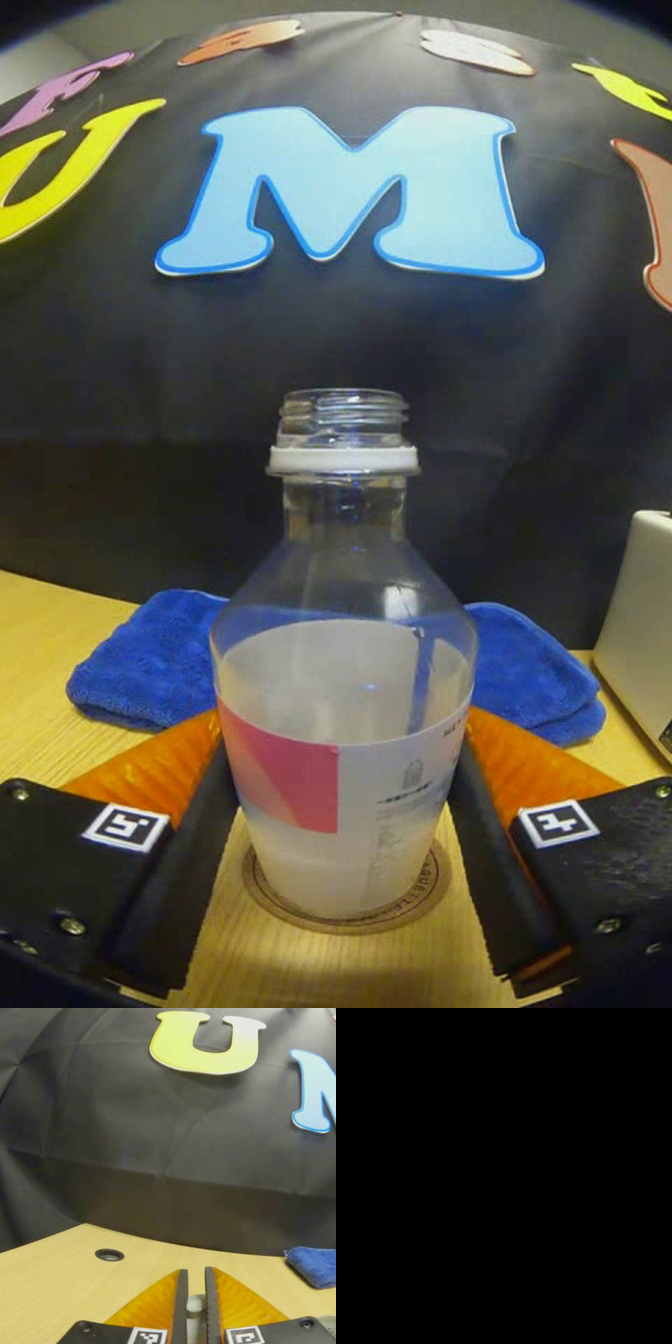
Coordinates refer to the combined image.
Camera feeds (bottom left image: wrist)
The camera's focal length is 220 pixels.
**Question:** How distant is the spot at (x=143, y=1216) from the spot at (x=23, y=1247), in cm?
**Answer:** The distance is about 31.2 cm.

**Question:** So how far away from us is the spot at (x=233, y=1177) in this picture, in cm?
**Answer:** 48.9 cm or so.

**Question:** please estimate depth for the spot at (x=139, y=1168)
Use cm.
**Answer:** Approximately 51.7 cm.

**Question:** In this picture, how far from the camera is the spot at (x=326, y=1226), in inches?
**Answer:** That's 17.8 in.

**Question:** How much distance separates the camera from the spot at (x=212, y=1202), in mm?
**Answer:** Somewhere near 501 mm.

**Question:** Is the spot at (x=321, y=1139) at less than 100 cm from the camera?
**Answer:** yes

